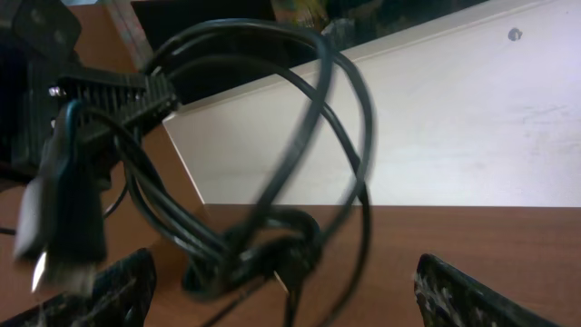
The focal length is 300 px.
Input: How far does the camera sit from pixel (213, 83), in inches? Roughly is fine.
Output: 38 in
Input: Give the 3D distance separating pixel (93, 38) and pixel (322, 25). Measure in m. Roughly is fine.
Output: 0.71 m
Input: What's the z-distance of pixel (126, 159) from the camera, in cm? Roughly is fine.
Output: 17 cm
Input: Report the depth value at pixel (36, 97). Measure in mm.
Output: 160 mm
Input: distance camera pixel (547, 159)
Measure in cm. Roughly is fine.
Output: 53 cm
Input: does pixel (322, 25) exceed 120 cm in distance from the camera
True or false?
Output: false
